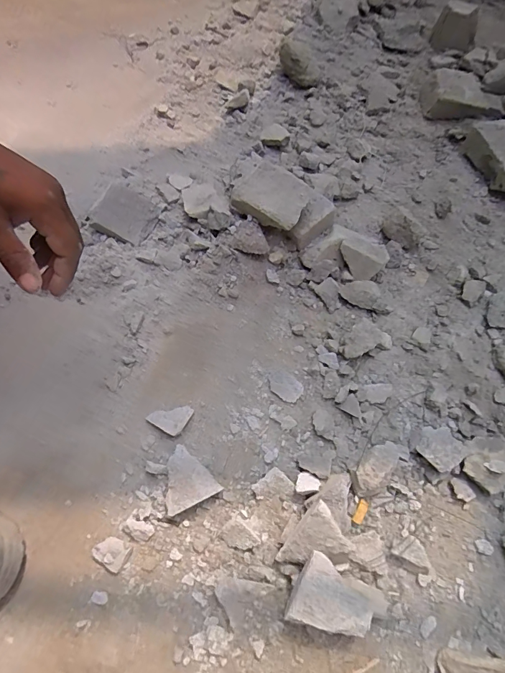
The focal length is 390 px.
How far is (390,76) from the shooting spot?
0.765 metres

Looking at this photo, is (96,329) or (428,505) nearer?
(428,505)

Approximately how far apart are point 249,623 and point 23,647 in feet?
0.756

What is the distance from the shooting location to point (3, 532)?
40.5 centimetres

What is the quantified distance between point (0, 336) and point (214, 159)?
43.4 cm

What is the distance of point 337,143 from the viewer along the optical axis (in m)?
0.694

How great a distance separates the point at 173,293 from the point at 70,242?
0.751 ft

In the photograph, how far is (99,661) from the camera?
39.0 cm

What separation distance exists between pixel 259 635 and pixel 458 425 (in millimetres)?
331

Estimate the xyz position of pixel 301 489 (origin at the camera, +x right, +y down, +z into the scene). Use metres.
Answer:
(0.055, 0.169, 0.432)

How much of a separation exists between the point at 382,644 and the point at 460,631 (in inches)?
3.45

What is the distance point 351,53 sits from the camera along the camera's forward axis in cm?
80.8

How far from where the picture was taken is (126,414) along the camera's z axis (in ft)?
1.593

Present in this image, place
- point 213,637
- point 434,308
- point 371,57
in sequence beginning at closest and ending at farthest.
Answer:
1. point 213,637
2. point 434,308
3. point 371,57

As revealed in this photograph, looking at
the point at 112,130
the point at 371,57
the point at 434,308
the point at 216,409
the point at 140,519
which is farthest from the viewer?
the point at 371,57

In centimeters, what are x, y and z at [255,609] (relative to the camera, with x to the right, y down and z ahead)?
(0.3, 27.5, 39.5)

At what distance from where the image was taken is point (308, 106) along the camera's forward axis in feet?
2.372

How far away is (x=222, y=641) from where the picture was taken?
0.393 m

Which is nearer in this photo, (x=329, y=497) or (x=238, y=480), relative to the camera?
(x=329, y=497)

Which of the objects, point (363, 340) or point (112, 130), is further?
point (112, 130)

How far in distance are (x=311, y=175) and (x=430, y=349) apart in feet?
1.098

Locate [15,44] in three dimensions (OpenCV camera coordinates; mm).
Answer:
(-497, -612, 818)

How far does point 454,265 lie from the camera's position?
58.8 cm
